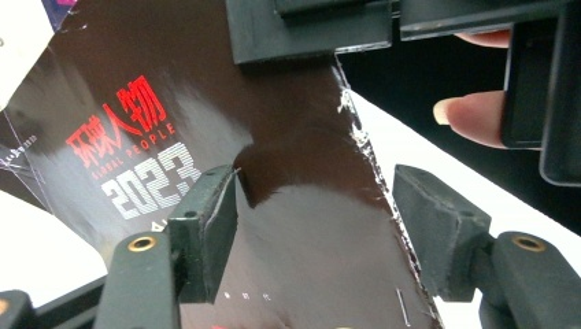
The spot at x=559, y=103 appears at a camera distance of 1.6 inches.
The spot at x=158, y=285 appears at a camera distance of 2.6 inches.
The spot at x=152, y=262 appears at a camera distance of 2.8 inches.
